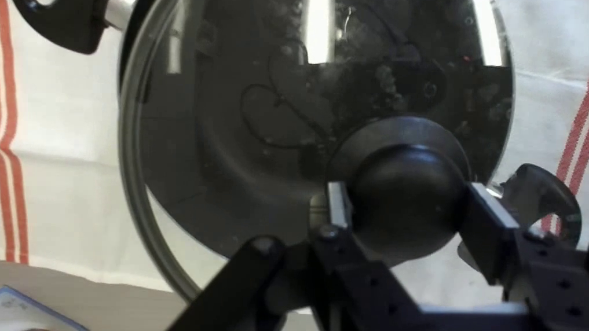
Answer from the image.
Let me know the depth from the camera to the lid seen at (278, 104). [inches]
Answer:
Close to 8.0in.
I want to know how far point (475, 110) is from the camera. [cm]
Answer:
About 20.1cm from the camera.
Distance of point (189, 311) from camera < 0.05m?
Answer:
no
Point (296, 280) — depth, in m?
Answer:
The depth is 0.118m.
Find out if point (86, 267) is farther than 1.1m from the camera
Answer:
no
